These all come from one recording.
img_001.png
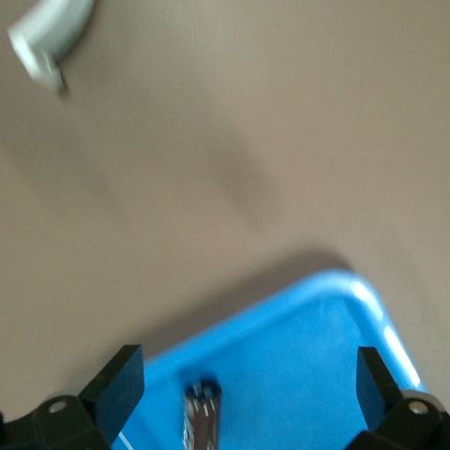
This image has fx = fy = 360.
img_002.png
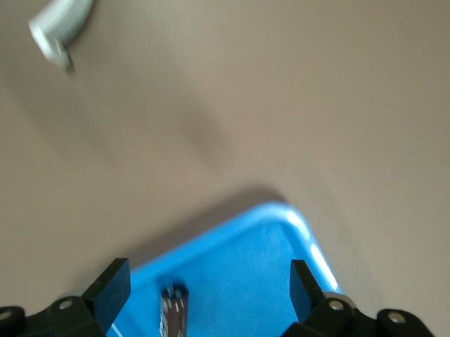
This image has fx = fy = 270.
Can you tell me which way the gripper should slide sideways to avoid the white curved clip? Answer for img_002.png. Right
